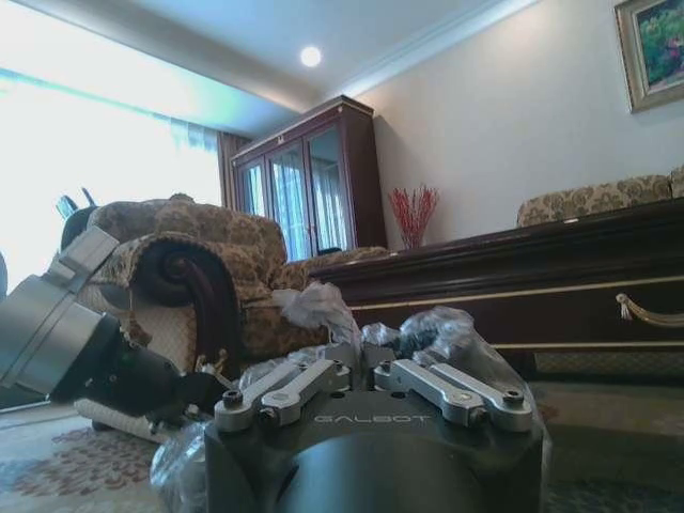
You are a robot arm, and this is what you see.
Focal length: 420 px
Tell me the distance between the camera and the surface at [130, 76].
1) 1.85 m
2) 3.23 m
3) 5.66 m
Answer: 2
Which one is closer up, the surface at [180, 173] or the surface at [90, 46]?
1) the surface at [180, 173]
2) the surface at [90, 46]
Answer: 2
what is the distance from camera to the surface at [649, 376] minus the distance to the surface at [137, 376]
1) 1.31 m
2) 0.32 m
3) 0.16 m
4) 0.65 m
Answer: 1
dist the surface at [130, 76] to the surface at [137, 376]?
1) 0.51 m
2) 3.60 m
3) 1.87 m
4) 0.97 m
Answer: 2
What's the camera's distance to the surface at [513, 88]?
1) 2.88 m
2) 6.61 m
3) 4.37 m
Answer: 1
Checking: how far is the surface at [492, 148] from my camera right now?
1) 1.31 m
2) 0.87 m
3) 2.98 m
4) 1.97 m
Answer: 3
